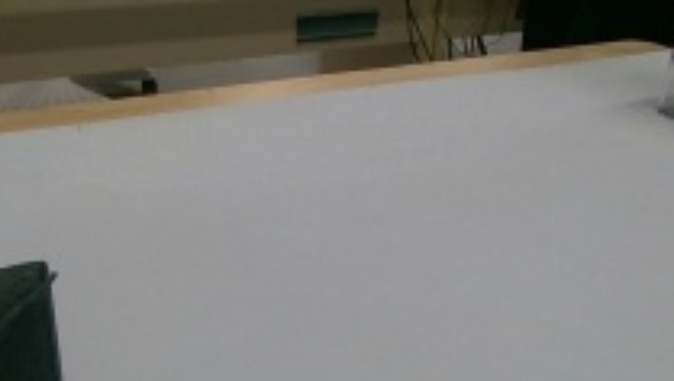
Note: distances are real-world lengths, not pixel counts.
What's the distance between the spot at (66, 111) and the spot at (201, 305)?
Answer: Looks like 293 millimeters.
Does the spot at (617, 72) lie beyond 320 millimeters of the camera? Yes or no?
Answer: Yes
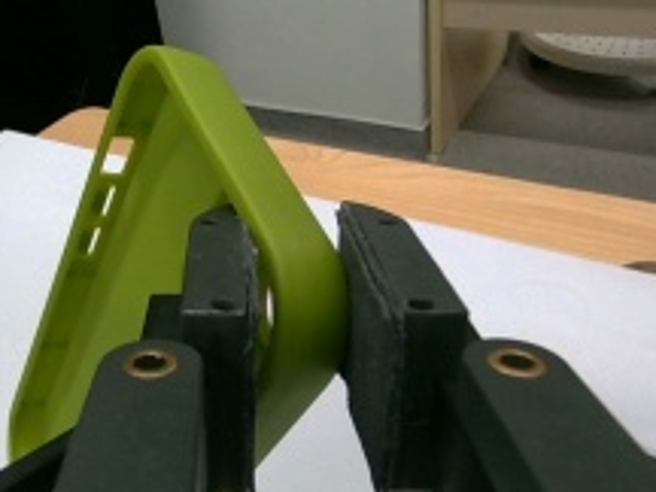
What's the distance between the spot at (490, 80) and the spot at (411, 454)?
Answer: Looks like 1947 millimeters.
Does the spot at (572, 338) lie beyond 760 millimeters of the camera? Yes or no?
Answer: No
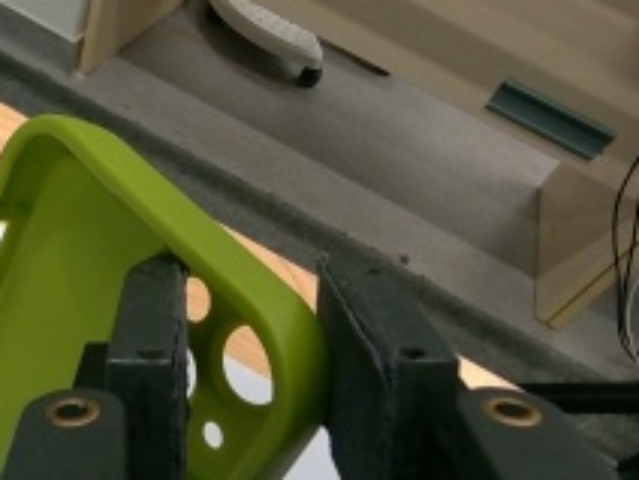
What's the distance between the spot at (562, 403) and the spot at (510, 318)?
Answer: Looks like 349 millimeters.
Does the spot at (402, 152) lie beyond 4000 millimeters of the camera? Yes or no?
Answer: No
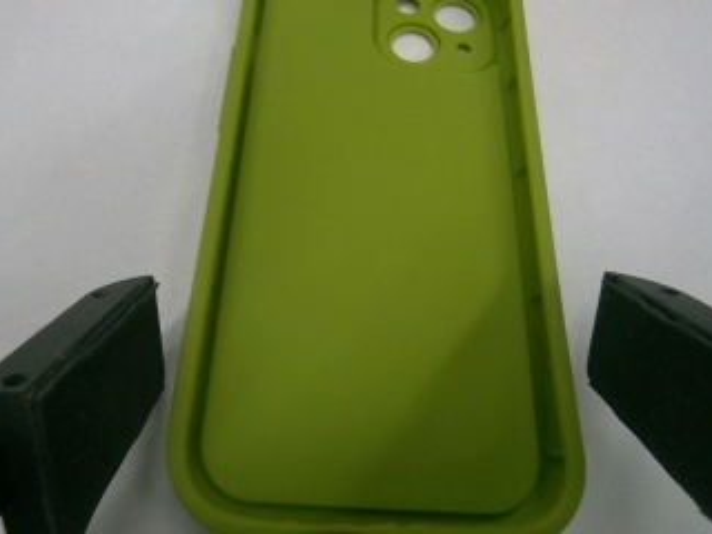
What's the distance between the spot at (147, 167) and the spot at (45, 308)?
Answer: Looks like 41 millimeters.
Does the spot at (45, 308) lie beyond 80 millimeters of the camera? Yes or no?
Answer: Yes
